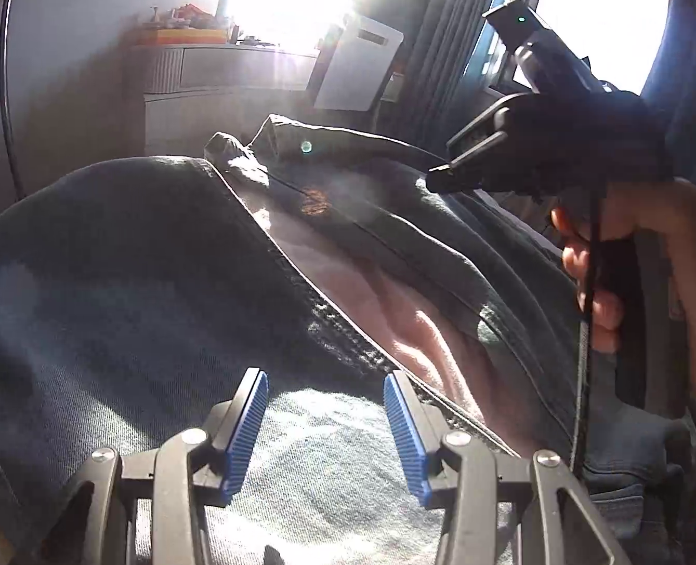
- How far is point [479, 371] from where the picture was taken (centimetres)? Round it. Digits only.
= 20
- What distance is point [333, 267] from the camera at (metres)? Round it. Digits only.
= 0.23
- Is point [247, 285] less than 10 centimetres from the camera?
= No.
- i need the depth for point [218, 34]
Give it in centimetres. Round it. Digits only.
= 68
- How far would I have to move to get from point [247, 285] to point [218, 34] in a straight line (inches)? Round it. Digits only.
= 38
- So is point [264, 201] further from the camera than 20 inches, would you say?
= No.
